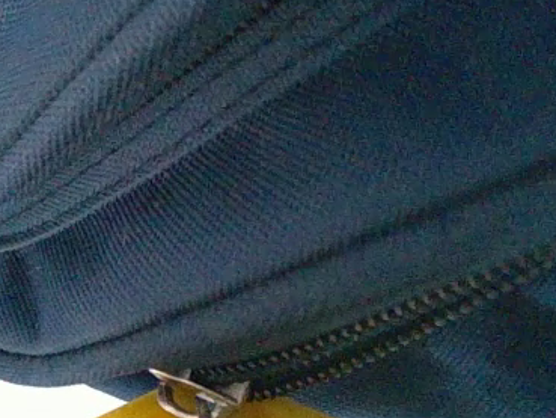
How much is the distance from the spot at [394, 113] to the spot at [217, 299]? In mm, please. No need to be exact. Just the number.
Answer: 41
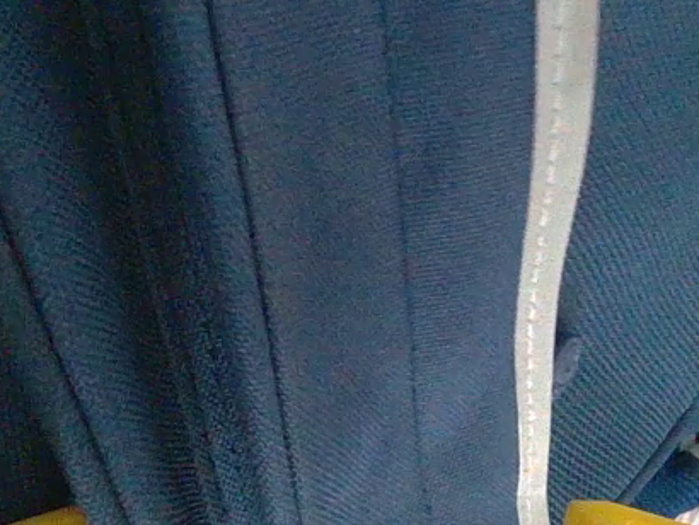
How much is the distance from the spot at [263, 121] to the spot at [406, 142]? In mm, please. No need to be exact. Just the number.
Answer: 24
